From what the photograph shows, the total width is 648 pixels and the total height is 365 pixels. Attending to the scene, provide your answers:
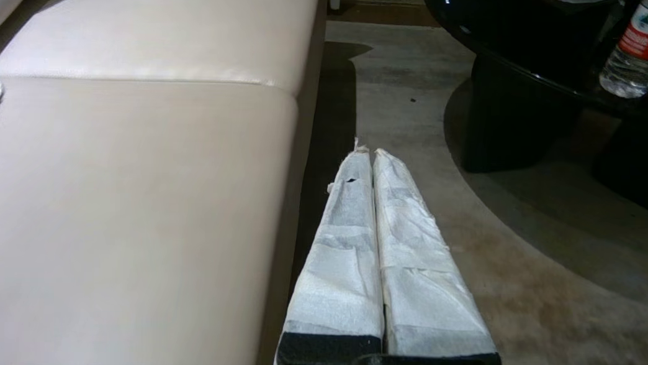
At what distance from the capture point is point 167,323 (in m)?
0.312

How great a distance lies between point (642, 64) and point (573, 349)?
1.691ft

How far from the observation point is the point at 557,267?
864 millimetres

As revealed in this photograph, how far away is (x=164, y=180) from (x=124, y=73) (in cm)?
27.9

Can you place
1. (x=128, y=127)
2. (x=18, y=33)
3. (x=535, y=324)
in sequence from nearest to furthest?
1. (x=128, y=127)
2. (x=18, y=33)
3. (x=535, y=324)

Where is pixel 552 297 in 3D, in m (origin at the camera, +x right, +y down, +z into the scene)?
(0.472, 0.237, 0.812)

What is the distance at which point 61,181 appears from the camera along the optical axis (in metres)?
0.417

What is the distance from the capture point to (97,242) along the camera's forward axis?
0.363 metres

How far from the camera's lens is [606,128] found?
47.34 inches

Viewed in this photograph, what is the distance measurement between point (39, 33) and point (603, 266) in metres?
1.196

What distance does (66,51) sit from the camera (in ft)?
2.131

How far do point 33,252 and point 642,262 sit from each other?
1104 millimetres

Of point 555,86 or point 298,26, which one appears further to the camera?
point 298,26

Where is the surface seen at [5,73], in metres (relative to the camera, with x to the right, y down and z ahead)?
(-0.477, -0.164, 0.607)

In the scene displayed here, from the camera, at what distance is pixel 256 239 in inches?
15.06

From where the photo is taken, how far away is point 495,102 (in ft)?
2.958

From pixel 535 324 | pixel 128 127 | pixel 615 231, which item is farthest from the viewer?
pixel 615 231

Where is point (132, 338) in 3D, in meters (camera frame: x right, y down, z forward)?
(-0.144, 0.117, 0.301)

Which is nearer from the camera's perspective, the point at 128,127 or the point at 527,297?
the point at 128,127

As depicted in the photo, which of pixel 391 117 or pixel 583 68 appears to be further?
pixel 391 117

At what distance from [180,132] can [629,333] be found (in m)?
0.887

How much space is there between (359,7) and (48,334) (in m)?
1.852

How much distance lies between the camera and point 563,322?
2.537 ft
